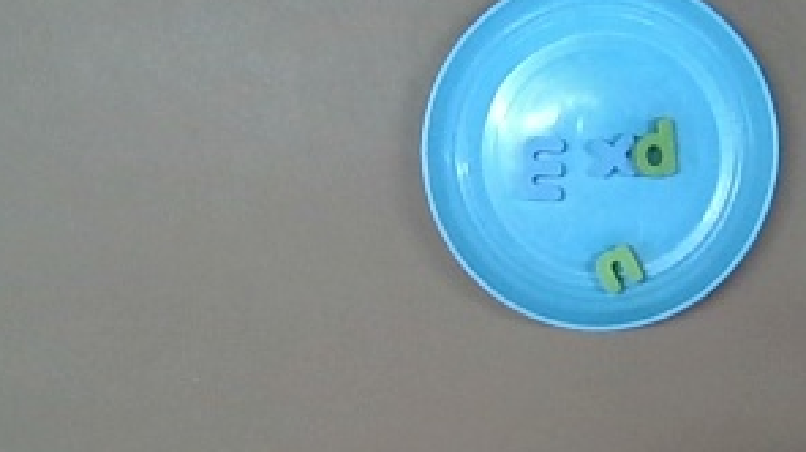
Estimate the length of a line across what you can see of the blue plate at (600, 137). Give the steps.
Actual size ~ 19.9 cm
Edge pixels: (423, 151), (777, 151)
Size in the image = 777 - 423 = 354 px
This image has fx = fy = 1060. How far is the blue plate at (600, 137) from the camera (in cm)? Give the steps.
Depth = focal length * actual size / size in the image = 1060 * 19.9 / 354 = 59.6 cm
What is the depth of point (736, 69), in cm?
58.4
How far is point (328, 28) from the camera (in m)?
0.611
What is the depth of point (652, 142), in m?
0.601
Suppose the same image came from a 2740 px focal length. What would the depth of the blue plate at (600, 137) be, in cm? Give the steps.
Depth = focal length * actual size / size in the image = 2740 * 19.9 / 354 = 154.0 cm
